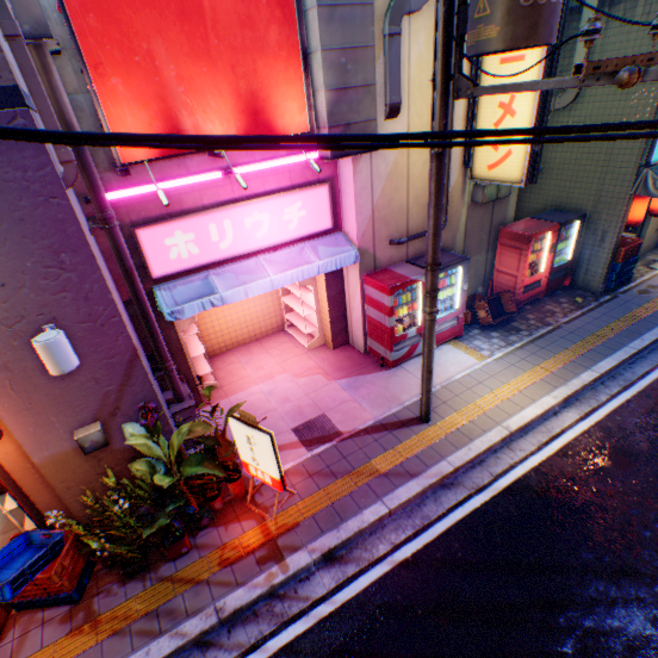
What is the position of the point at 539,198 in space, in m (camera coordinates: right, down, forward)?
(6.12, -3.77, 11.50)

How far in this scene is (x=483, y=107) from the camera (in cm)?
784

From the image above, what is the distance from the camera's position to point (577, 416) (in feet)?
24.1

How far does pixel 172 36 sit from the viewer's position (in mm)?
5050

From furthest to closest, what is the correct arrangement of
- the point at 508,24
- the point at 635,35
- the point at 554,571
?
the point at 635,35, the point at 554,571, the point at 508,24

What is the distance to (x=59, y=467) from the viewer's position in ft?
15.7

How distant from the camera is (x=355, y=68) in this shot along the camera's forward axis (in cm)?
623

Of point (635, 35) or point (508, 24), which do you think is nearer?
point (508, 24)

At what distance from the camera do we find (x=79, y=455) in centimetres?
486

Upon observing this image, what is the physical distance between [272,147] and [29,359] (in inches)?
145

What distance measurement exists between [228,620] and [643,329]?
34.5ft

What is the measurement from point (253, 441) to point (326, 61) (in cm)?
577

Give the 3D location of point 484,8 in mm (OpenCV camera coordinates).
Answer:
(1382, -2845, 3589)

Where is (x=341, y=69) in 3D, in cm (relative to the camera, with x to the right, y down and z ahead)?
(18, -400, 613)

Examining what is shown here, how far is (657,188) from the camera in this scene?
30.1 feet

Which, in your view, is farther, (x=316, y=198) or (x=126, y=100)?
(x=316, y=198)

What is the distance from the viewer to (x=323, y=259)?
7820mm

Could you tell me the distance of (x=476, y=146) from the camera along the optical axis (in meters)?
2.62

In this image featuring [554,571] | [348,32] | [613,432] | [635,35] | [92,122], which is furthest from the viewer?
[635,35]

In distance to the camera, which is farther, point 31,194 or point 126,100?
point 126,100

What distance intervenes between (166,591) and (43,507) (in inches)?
82.8

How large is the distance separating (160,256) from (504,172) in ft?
22.4

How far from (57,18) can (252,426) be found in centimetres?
585
